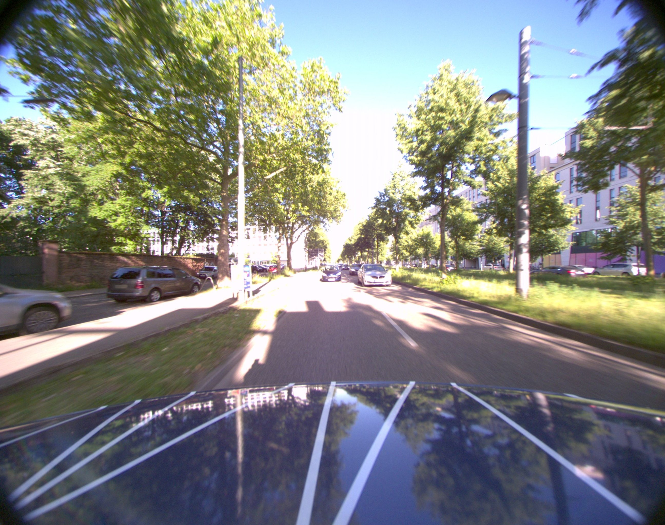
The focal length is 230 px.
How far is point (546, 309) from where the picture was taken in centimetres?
655

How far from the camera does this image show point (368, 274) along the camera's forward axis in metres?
15.7

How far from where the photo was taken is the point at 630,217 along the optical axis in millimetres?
21285

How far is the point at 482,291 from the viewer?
429 inches

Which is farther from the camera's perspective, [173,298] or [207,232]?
[207,232]

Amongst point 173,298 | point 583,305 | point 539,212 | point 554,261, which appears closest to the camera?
point 583,305

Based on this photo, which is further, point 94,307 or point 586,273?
point 586,273

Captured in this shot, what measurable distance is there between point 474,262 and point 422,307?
79.9 meters

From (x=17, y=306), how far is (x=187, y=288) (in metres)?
7.66

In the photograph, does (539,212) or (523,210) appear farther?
(539,212)

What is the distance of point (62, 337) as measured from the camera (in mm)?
4936

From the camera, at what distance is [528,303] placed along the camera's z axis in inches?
281

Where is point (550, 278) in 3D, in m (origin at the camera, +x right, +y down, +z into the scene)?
(15.49, 0.95, 16.73)

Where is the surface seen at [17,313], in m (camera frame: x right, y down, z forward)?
(-6.48, 1.00, 4.79)

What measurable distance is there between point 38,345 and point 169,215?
25.6 meters

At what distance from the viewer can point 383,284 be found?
51.9ft

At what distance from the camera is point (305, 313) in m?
7.92

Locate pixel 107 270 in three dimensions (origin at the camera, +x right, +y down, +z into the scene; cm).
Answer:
(-1710, 38, 1763)

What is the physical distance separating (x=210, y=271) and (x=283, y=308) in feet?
75.5

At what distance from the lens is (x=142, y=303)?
10.1m

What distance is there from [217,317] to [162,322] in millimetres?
1381

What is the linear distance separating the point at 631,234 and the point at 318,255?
130 ft

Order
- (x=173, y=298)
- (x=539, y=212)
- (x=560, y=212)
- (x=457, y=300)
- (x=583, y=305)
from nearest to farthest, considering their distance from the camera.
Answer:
(x=583, y=305), (x=457, y=300), (x=173, y=298), (x=560, y=212), (x=539, y=212)
